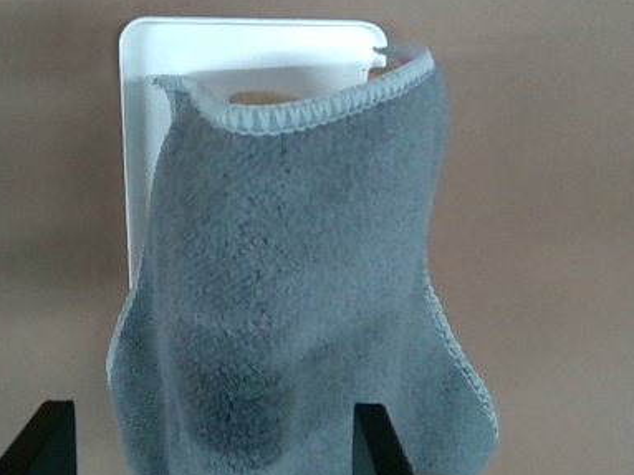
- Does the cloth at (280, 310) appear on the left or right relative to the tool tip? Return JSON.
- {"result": "right"}
